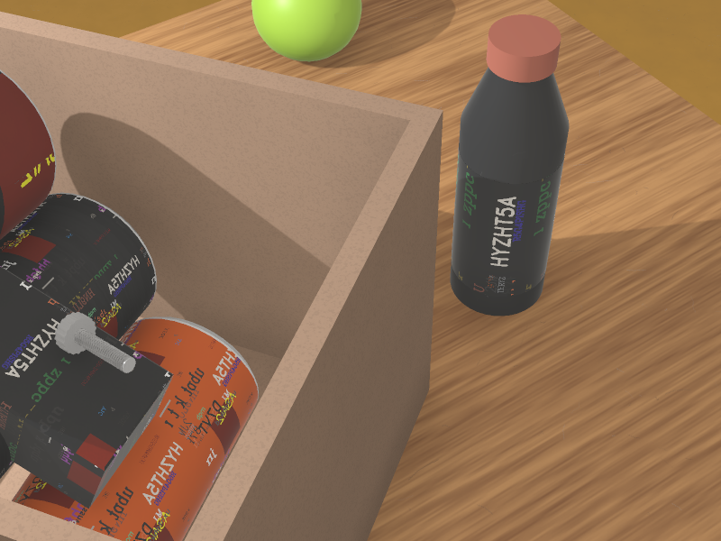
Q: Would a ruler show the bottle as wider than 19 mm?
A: Yes.
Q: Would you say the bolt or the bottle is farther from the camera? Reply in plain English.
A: The bottle is more distant.
